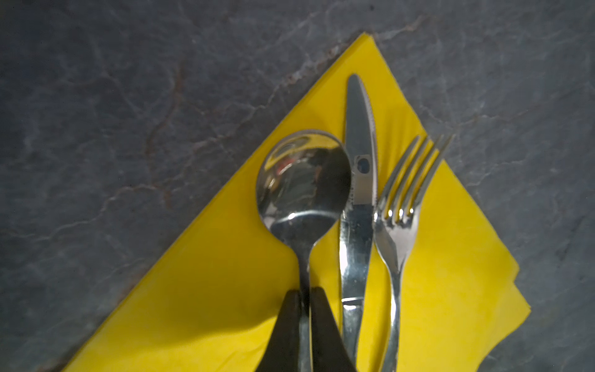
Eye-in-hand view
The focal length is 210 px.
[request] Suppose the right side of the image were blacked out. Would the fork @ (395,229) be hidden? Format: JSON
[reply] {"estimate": "yes"}
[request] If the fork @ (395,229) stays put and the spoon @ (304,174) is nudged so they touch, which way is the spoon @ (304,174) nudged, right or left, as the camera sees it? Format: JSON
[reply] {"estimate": "right"}
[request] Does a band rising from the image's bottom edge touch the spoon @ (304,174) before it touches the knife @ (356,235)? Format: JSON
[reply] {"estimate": "no"}
